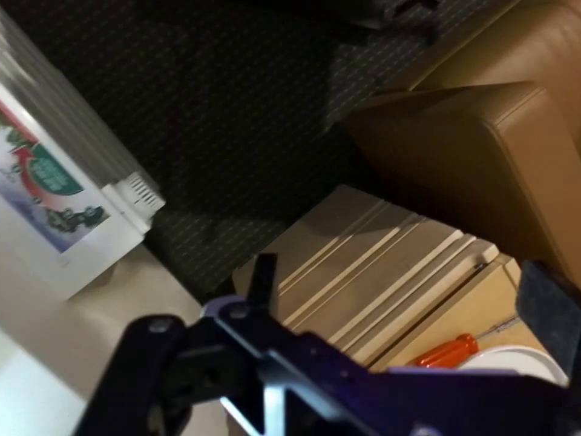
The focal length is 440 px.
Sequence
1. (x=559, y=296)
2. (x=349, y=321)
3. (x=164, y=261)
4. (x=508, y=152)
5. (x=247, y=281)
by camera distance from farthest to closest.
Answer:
(x=164, y=261) > (x=247, y=281) > (x=349, y=321) > (x=508, y=152) > (x=559, y=296)

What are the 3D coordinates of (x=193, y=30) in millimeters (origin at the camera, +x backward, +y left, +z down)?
(-1166, 248, -483)

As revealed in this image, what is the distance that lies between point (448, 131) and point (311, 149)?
2.042ft

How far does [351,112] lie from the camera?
3.869ft

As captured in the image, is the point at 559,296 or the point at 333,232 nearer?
the point at 559,296

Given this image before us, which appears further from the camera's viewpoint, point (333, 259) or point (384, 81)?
point (384, 81)

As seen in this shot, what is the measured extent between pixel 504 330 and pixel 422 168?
415mm

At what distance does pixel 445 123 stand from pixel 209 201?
743 millimetres

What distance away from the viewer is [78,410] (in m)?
0.48

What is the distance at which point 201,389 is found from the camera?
0.12 meters

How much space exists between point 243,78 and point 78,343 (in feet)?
2.80

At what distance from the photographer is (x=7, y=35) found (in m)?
0.81

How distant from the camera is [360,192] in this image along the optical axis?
1.12m

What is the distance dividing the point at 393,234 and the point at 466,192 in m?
0.16

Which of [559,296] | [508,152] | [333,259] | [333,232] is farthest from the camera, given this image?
[333,232]

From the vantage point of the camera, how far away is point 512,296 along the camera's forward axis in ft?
1.98

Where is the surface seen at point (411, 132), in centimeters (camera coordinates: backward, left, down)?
(-85.3, -23.7, -16.6)

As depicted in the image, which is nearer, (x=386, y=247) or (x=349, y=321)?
(x=349, y=321)

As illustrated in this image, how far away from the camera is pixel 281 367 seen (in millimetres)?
90

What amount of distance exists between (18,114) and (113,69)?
64.1 cm

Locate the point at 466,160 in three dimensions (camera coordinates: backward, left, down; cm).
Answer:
(-71.1, -28.9, -9.4)

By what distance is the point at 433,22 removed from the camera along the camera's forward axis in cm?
128.1

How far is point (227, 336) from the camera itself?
110mm
